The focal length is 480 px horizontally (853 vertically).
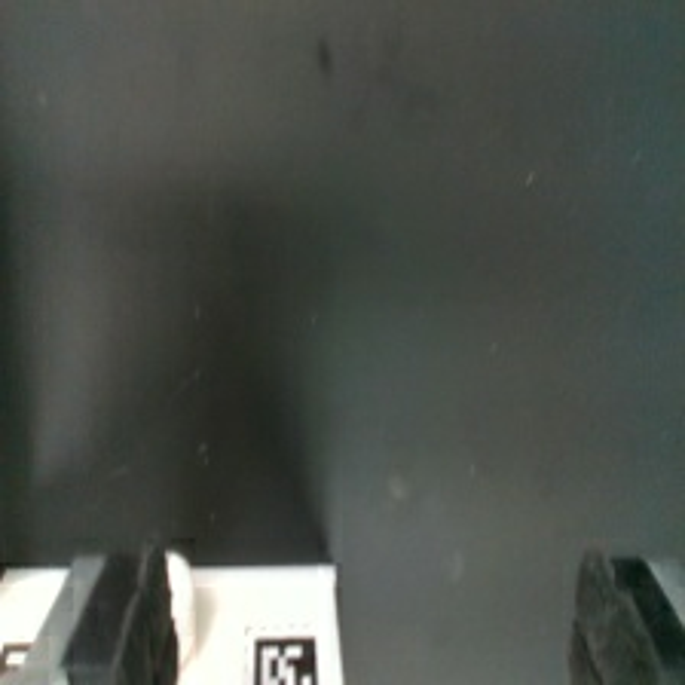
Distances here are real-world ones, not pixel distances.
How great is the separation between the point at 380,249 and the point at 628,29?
0.290ft

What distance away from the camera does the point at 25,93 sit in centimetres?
13.4

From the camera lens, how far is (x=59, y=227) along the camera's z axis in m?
0.14

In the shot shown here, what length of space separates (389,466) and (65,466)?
0.11 meters

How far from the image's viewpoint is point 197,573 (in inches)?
6.83

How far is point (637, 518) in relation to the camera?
0.20 metres

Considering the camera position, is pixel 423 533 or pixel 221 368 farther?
pixel 423 533

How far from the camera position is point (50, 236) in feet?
0.47

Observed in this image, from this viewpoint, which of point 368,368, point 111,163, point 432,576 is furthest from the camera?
point 432,576

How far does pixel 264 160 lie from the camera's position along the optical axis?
14.8 centimetres

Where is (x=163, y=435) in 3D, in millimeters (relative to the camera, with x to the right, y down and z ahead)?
(-62, 19, 162)

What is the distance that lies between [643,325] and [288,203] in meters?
0.13

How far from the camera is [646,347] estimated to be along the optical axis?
7.22 inches

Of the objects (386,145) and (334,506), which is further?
(334,506)

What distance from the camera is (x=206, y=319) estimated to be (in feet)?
0.51

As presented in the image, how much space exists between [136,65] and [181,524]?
0.285ft

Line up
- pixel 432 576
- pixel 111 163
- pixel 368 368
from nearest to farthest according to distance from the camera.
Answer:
pixel 111 163
pixel 368 368
pixel 432 576

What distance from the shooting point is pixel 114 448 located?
0.527 feet

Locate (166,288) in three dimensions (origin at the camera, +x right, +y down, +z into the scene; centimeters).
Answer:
(-5.7, -0.8, 15.2)

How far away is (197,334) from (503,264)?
10.4 cm

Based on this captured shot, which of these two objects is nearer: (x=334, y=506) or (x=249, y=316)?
(x=249, y=316)

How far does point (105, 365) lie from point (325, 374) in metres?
0.07

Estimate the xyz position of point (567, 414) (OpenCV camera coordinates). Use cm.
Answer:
(8.4, 1.7, 18.5)
